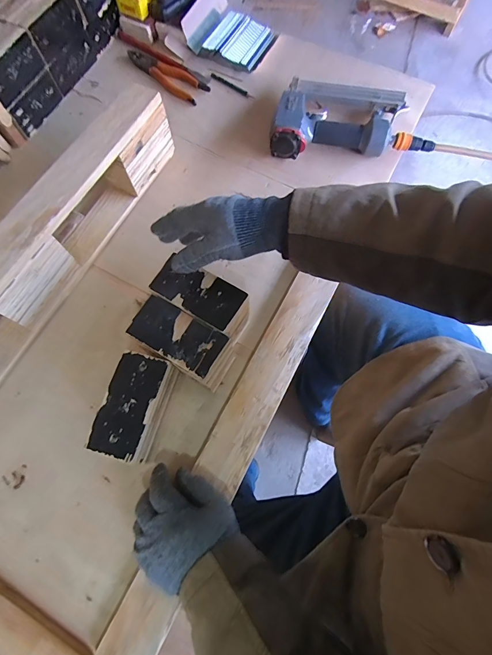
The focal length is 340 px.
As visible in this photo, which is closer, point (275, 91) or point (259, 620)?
point (259, 620)

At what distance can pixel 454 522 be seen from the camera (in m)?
0.209

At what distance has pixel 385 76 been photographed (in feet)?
2.122

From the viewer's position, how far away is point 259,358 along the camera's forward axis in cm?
47.5

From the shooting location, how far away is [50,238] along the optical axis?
1.457 feet

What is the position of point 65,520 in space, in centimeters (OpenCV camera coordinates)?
(-22.6, 24.2, 42.7)

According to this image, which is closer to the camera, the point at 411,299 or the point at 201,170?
the point at 411,299

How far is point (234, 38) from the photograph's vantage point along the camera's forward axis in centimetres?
66.6

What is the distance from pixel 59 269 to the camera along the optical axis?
0.477 m

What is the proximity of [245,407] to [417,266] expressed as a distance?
0.266 metres

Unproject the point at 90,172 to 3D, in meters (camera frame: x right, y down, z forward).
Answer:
(-0.208, -0.207, 0.457)

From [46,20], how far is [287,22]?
4.427 ft

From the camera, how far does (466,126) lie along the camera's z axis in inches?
51.92

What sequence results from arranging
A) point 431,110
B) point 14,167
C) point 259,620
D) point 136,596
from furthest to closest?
point 431,110
point 14,167
point 136,596
point 259,620

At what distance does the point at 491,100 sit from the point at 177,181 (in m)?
1.494

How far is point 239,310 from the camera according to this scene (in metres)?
0.443

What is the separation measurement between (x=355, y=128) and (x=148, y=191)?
0.365 m

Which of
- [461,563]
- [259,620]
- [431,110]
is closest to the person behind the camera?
[461,563]

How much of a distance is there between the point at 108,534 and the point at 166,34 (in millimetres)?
864

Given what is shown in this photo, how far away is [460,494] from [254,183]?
52.7cm

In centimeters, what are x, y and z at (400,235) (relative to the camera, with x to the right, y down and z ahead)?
(14.5, -8.7, 32.1)

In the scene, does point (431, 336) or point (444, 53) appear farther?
point (444, 53)

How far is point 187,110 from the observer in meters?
0.634
